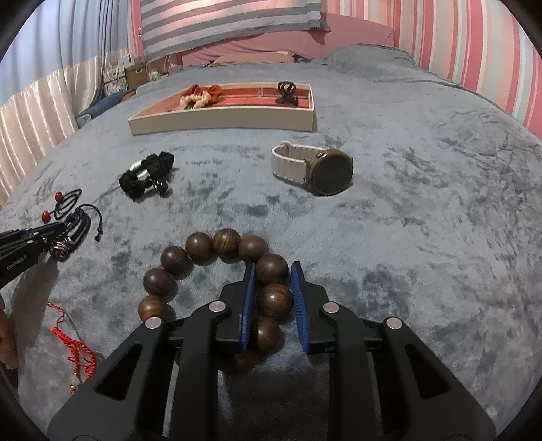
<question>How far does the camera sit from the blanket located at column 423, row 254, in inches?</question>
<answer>5.3 inches.</answer>
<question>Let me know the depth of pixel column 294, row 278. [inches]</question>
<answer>4.0 inches.</answer>
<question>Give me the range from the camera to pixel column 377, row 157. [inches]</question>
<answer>8.8 inches.</answer>
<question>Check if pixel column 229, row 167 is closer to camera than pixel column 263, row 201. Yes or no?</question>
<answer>No.</answer>
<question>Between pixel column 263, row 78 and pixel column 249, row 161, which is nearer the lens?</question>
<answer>Pixel column 249, row 161.</answer>
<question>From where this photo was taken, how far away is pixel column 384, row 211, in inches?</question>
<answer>6.6 inches.</answer>
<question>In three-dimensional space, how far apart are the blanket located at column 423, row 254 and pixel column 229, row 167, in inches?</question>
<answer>7.9 inches.</answer>
